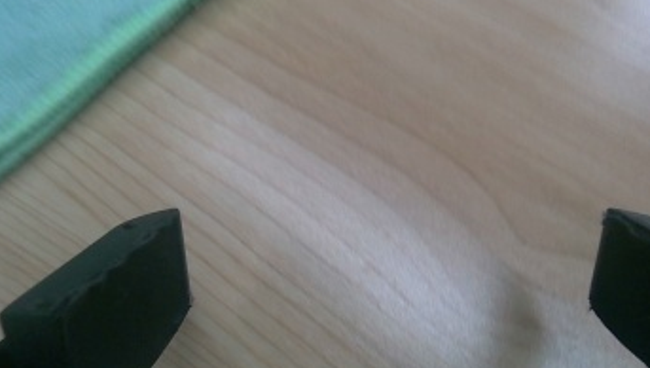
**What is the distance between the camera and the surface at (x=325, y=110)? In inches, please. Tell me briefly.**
From where the picture was taken, the surface at (x=325, y=110) is about 6 inches away.

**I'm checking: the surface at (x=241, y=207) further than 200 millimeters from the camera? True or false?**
False.

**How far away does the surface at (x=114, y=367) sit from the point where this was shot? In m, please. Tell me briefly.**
The distance from the camera to the surface at (x=114, y=367) is 0.07 meters.

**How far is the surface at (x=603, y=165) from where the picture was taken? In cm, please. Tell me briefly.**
The estimated depth of the surface at (x=603, y=165) from the camera is 13 centimeters.

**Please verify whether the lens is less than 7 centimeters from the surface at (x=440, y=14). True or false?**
False.

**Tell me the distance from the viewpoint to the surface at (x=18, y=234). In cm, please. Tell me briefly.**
The distance between the lens and the surface at (x=18, y=234) is 12 centimeters.

